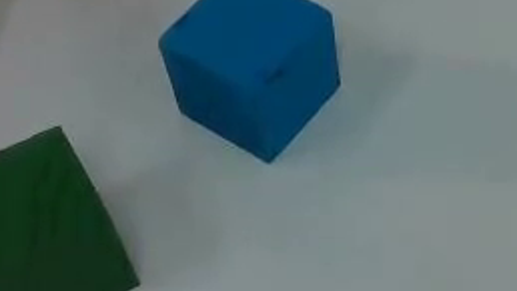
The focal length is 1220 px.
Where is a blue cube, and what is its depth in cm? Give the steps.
Pixel: (251, 63)
Endpoints: (193, 6), (313, 114)
Size in the image = sqrt((313 - 193)^2 + (114 - 6)^2) = 161 px
True size ≈ 6.5 cm
Distance = focal length * true size / size in the image = 1220 * 6.5 / 161 = 49.3 cm
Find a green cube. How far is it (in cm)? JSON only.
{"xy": [35, 227], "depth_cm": 43.1}
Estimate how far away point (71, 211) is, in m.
0.435
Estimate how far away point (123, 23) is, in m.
0.552
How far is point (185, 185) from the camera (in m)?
0.499
